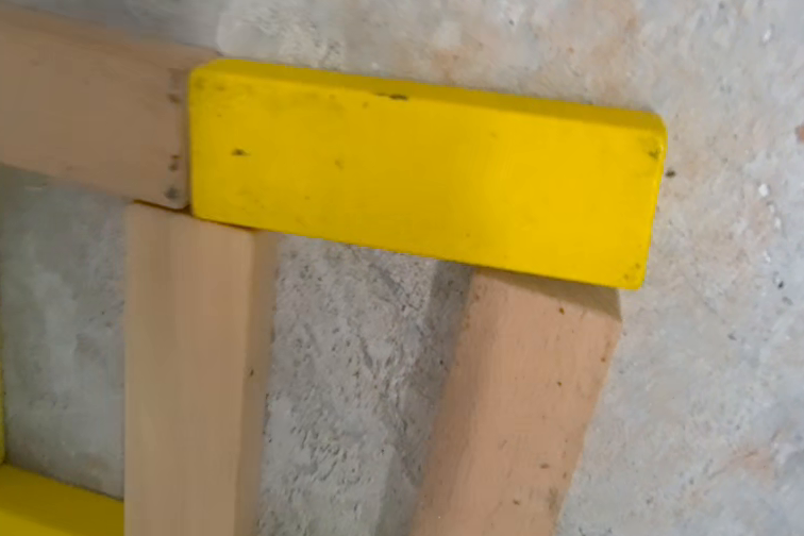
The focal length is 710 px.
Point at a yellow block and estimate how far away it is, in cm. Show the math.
Location: (505, 182)
Edges: (190, 141), (655, 203)
Apparent size = √((655 - 190)² + (203 - 141)²) = 469 px
Physical size ≈ 8.7 cm
Depth = focal length × physical size / apparent size = 710 × 8.7 / 469 = 13.2 cm
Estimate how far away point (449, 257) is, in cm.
13.5
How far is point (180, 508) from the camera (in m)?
0.166
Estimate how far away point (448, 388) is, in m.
0.143
